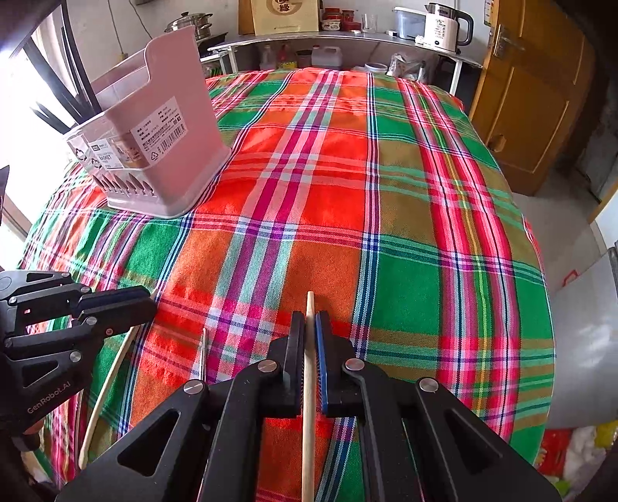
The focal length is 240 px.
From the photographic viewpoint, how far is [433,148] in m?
0.202

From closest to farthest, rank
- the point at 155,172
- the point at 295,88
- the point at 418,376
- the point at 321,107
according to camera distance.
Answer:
the point at 418,376 → the point at 155,172 → the point at 321,107 → the point at 295,88

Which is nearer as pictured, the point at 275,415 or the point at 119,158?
the point at 275,415

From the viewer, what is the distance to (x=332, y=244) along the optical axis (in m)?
0.148

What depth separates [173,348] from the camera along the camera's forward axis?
0.123m

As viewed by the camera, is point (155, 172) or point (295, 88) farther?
point (295, 88)

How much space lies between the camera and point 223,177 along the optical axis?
0.629 feet

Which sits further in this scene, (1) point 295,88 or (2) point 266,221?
(1) point 295,88

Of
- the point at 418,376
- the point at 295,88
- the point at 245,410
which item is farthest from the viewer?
the point at 295,88

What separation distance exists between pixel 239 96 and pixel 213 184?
0.215m

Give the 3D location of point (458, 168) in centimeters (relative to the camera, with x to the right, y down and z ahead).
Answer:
(14.7, -8.8, 18.4)

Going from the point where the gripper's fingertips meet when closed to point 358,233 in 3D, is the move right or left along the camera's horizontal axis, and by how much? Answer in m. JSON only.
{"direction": "right", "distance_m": 0.032}

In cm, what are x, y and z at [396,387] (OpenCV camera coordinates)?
(3.1, 4.4, 7.0)

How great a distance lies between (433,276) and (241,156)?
193 millimetres

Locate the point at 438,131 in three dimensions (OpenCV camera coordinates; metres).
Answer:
(0.156, -0.151, 0.219)

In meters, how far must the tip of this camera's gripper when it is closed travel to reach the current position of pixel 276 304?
0.022

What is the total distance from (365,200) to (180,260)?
0.140m

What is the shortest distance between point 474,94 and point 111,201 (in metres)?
1.329

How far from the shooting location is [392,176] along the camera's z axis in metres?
0.178

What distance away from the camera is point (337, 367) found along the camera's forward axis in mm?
80

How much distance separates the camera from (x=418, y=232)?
149mm

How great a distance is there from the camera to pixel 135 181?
0.500ft

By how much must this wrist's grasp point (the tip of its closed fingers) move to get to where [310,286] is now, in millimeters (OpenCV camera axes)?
(1, -21, 7)

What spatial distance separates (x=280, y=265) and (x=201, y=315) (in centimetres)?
5.8

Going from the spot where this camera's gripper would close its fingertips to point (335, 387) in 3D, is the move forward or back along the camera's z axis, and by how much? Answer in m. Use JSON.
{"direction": "back", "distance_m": 0.057}

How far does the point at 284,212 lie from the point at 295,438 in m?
0.143

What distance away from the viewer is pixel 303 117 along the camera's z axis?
0.784ft
